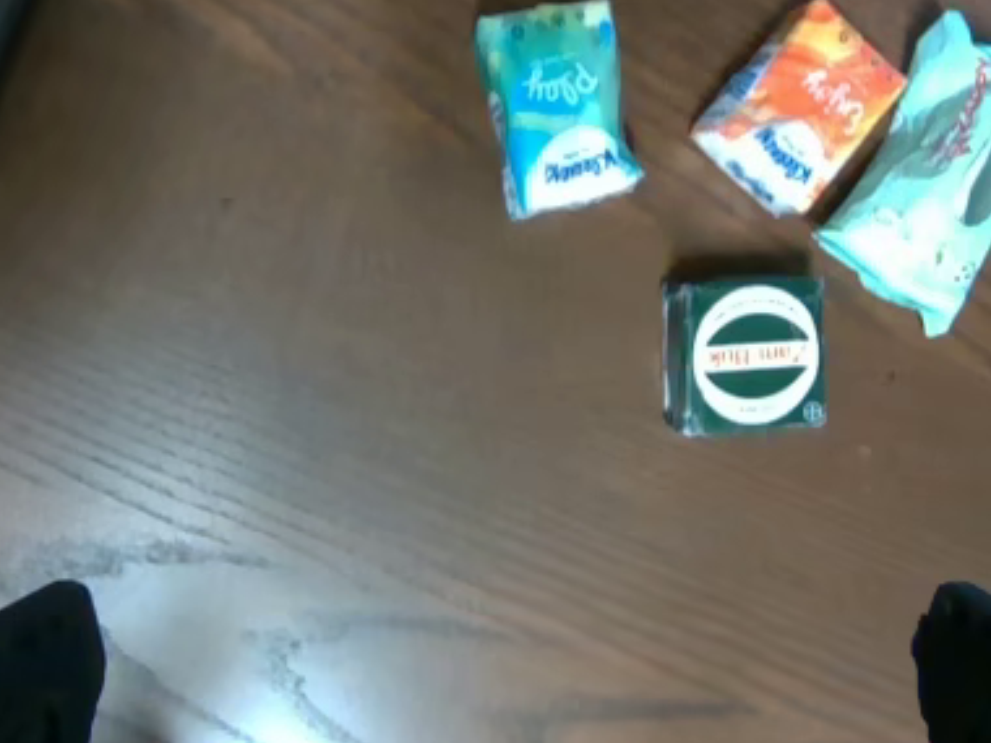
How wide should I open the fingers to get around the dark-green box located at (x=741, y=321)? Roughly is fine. The span of the dark-green box located at (x=741, y=321) from edge to edge is 7 centimetres.
